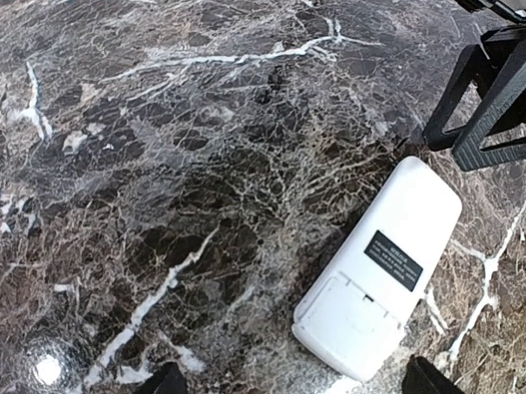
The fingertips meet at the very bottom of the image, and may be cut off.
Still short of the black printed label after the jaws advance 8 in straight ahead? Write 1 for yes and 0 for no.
0
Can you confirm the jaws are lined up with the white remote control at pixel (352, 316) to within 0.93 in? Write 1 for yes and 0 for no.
0
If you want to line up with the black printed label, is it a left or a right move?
right
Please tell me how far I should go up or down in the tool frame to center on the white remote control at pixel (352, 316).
1.3 in down
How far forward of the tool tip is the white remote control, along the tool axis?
about 2.4 in
